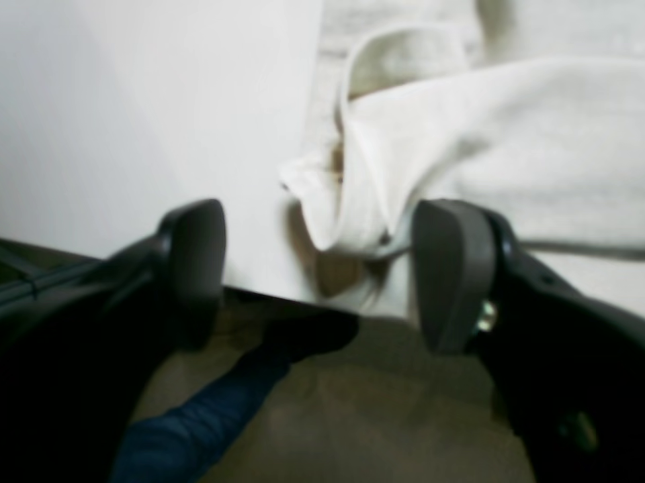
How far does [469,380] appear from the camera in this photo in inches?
35.67

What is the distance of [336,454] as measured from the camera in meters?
1.044

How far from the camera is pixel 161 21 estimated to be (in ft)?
0.487

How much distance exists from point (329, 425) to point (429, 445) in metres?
0.276

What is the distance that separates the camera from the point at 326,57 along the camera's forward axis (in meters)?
0.132

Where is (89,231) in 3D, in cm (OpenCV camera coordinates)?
(-11.5, -0.5, 18.0)

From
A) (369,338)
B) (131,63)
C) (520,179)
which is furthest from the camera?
(369,338)

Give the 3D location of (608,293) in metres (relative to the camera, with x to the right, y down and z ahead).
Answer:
(0.086, 0.016, 0.109)

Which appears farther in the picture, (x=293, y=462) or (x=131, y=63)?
(x=293, y=462)

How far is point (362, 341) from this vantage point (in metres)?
0.974

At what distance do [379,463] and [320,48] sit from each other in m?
1.125

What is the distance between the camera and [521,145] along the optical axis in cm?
10.9

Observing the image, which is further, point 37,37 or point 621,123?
point 37,37

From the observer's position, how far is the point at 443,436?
3.087ft

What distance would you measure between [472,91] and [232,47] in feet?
0.299

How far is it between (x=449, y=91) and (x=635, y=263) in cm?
7.5

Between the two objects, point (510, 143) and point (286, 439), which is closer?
point (510, 143)

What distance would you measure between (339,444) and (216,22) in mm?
1119

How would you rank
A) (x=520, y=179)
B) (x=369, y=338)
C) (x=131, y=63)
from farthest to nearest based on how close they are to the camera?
1. (x=369, y=338)
2. (x=131, y=63)
3. (x=520, y=179)

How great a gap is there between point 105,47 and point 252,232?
103mm

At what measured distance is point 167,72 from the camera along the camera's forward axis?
0.497ft

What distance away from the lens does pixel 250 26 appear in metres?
0.138

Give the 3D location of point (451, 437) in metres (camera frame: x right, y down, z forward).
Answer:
(0.333, 0.508, 0.935)
